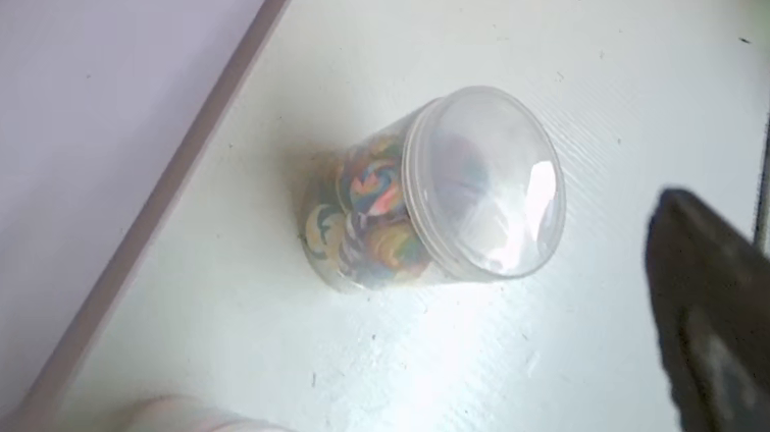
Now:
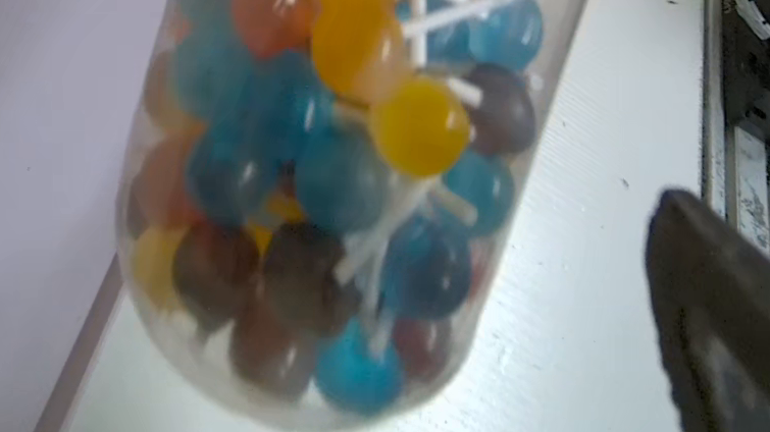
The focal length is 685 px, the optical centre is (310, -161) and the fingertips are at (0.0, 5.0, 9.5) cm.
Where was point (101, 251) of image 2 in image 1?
[164, 145]
